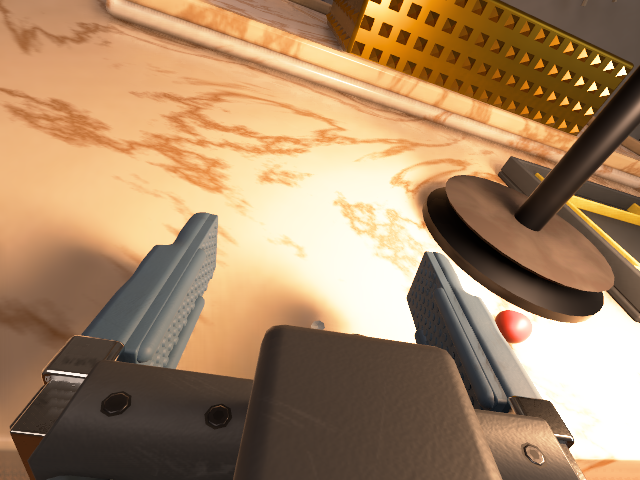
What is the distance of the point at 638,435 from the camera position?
0.19 metres

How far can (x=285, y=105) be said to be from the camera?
402mm

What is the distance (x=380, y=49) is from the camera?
1.999 ft

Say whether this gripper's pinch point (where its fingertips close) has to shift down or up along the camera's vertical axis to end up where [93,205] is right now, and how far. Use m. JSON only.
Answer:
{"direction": "up", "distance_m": 0.027}

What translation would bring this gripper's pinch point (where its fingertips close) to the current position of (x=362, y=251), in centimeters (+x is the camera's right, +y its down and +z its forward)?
(3.0, -0.1, 7.9)

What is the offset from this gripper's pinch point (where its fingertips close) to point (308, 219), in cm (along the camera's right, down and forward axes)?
(-0.7, -2.3, 8.6)

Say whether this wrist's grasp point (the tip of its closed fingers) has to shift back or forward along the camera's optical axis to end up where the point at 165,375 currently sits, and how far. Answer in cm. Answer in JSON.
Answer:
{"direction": "back", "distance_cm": 9.1}

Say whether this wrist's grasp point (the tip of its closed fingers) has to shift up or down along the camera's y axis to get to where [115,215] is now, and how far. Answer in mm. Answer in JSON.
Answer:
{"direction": "up", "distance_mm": 22}

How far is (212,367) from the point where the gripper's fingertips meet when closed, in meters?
0.06

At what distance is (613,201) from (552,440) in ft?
1.92

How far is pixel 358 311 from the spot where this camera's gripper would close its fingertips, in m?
0.05

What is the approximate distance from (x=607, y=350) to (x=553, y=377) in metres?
0.07

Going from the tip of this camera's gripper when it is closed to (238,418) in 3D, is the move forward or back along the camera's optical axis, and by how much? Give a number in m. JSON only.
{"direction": "back", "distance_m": 0.095}

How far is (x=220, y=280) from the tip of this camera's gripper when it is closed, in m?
0.06

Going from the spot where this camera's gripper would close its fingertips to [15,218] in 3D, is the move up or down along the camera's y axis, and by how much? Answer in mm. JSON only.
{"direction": "up", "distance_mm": 19}

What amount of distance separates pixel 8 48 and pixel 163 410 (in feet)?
1.23

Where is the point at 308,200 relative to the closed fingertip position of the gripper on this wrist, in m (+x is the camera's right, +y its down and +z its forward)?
(-0.008, -0.039, 0.105)

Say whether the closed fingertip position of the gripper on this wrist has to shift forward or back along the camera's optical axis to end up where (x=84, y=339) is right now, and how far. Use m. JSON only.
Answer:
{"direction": "back", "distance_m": 0.078}

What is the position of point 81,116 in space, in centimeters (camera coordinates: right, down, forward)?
(-17.0, -8.8, 24.8)

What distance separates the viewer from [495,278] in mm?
249
